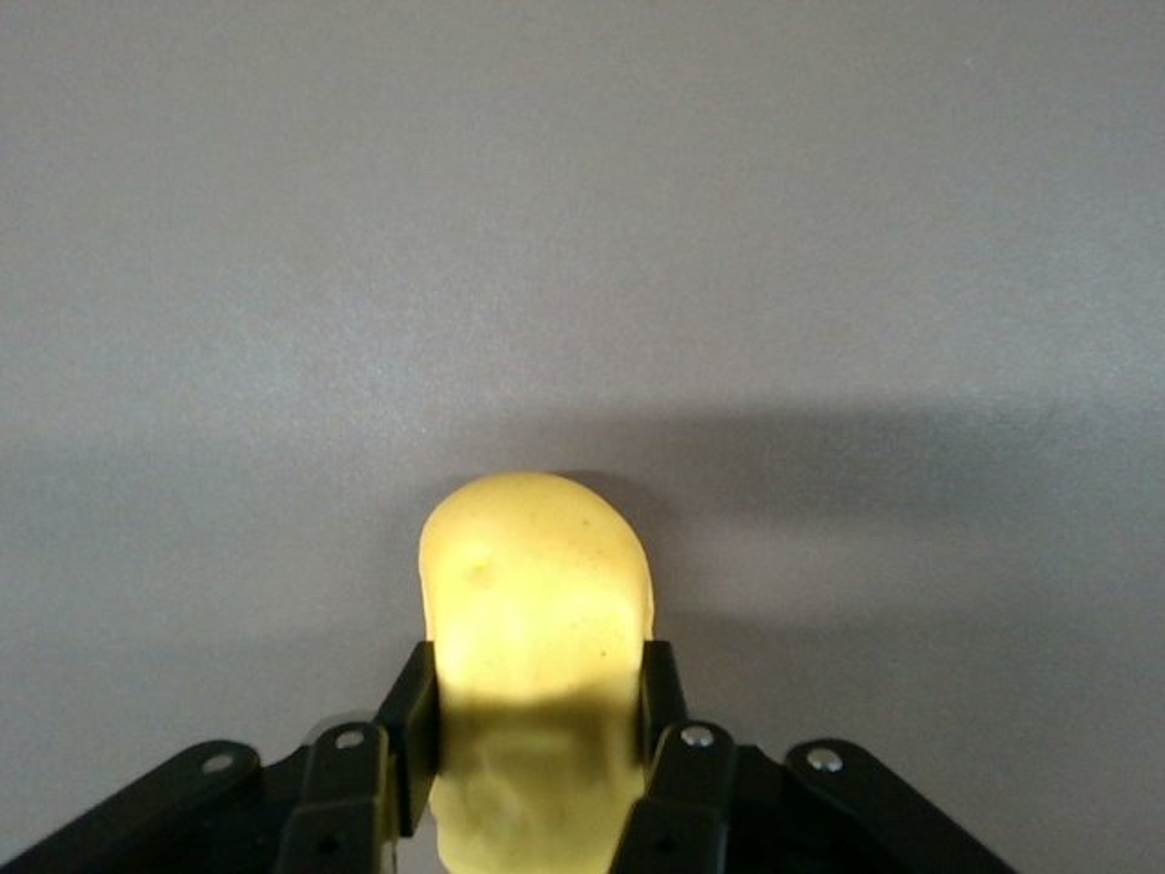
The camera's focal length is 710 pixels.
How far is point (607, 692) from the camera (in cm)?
14.4
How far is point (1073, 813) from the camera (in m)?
0.174
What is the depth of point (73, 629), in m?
0.183
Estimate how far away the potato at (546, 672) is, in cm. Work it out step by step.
True size ≈ 4.3 cm
Opposite edges: (435, 672), (641, 672)
Size in the image = 641 − 435 = 206 px
Depth = focal length × true size / size in the image = 710 × 4.3 / 206 = 14.8 cm
